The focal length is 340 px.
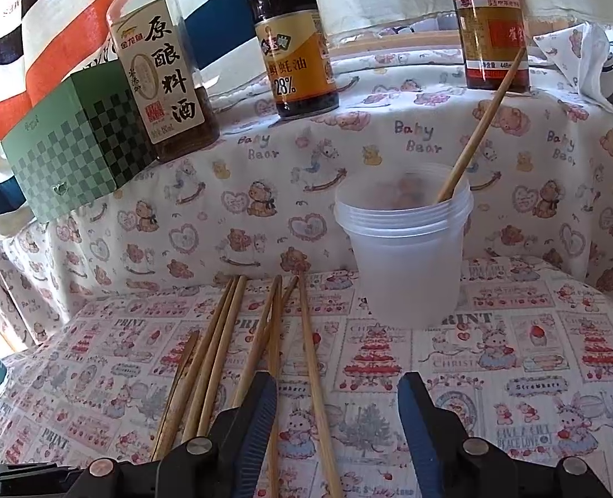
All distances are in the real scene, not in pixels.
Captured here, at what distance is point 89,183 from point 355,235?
28.3 centimetres

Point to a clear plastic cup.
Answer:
[407,252]

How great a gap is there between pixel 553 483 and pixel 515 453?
0.120m

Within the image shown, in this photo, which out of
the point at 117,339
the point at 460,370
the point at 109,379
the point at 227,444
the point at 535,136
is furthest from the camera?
the point at 117,339

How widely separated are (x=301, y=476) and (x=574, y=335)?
0.719 ft

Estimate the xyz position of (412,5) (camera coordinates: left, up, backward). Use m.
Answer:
(-0.079, 0.203, -0.219)

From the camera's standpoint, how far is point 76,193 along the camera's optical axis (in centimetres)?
31.6

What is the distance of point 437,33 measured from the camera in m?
0.334

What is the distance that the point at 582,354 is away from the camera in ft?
0.580

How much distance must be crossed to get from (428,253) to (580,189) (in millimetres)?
167

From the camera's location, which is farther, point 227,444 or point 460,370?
point 460,370

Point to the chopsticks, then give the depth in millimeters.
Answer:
[276, 346], 265 millimeters

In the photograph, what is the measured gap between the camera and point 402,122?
25.0cm

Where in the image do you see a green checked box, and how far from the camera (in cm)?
(76,145), 28.0 cm

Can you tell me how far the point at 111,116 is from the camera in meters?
0.294

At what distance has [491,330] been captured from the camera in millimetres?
224

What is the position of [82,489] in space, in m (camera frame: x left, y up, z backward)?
(0.056, -0.054, -0.053)

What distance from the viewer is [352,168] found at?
281mm

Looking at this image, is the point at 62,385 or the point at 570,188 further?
the point at 62,385

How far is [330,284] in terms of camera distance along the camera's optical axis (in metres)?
0.326
